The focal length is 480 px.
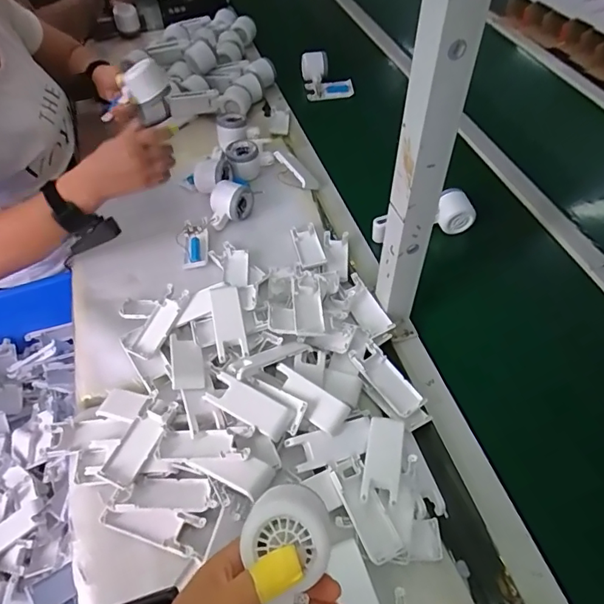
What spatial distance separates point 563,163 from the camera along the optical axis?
5.705 ft

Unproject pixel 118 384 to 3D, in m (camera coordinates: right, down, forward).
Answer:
(-0.229, 0.103, 0.599)

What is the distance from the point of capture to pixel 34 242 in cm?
65.7

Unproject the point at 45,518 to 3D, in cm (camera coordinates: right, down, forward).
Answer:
(-33.3, 28.1, 62.2)

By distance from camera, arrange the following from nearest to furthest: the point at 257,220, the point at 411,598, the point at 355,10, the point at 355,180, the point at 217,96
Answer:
1. the point at 411,598
2. the point at 257,220
3. the point at 217,96
4. the point at 355,10
5. the point at 355,180

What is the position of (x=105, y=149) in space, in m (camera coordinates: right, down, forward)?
(-0.265, -0.205, 0.648)

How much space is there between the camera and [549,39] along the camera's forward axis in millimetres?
1267

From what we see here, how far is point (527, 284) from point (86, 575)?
78.9 centimetres

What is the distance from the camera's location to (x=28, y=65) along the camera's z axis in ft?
2.624

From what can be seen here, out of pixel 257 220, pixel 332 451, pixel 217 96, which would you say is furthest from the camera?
pixel 217 96

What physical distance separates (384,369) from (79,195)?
1.536ft

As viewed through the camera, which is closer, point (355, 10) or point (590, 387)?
point (590, 387)

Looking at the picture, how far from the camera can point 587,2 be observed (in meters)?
1.293

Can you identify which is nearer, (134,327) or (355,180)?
(134,327)

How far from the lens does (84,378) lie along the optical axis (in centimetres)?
60.8

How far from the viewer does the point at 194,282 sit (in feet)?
2.397

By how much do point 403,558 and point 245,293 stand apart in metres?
0.353

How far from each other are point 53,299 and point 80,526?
429mm

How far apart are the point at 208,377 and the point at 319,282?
19.8 centimetres

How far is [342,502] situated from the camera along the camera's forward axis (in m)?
0.495

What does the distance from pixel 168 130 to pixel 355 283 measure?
33.2cm

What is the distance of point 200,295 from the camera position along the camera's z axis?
63.6cm
